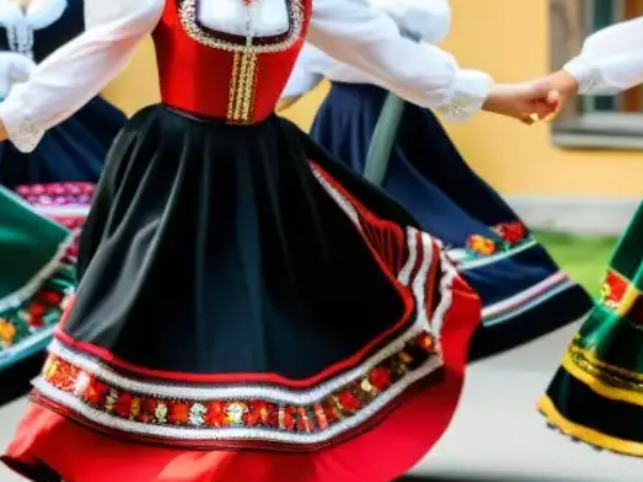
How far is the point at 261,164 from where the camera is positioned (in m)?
5.91

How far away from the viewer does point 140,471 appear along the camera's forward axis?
18.5ft

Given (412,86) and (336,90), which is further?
(336,90)

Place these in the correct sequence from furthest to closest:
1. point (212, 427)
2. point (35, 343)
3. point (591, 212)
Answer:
point (591, 212) > point (35, 343) > point (212, 427)

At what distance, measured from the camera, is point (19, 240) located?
722cm

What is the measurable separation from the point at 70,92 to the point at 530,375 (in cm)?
461

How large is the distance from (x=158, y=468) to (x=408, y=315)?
705mm

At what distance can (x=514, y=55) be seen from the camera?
15528mm

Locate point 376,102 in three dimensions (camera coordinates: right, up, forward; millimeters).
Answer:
(157, 395, 7901)

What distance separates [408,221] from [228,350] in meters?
0.71

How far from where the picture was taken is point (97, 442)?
18.6 ft

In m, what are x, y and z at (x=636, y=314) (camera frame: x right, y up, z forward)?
(0.69, -0.16, 6.13)

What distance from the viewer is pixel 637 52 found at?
20.4 feet

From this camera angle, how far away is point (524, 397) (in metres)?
9.69

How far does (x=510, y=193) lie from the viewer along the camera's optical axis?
51.2ft

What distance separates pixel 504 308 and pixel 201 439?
227cm

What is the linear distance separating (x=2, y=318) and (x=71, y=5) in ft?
5.76

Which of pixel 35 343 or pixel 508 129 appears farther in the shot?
pixel 508 129

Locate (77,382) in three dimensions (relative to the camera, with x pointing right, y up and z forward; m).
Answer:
(-0.50, -0.29, 5.69)

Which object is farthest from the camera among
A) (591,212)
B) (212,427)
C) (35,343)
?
(591,212)

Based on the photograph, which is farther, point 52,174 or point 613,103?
point 613,103

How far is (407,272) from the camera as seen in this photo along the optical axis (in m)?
6.13

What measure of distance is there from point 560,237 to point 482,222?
6989 millimetres
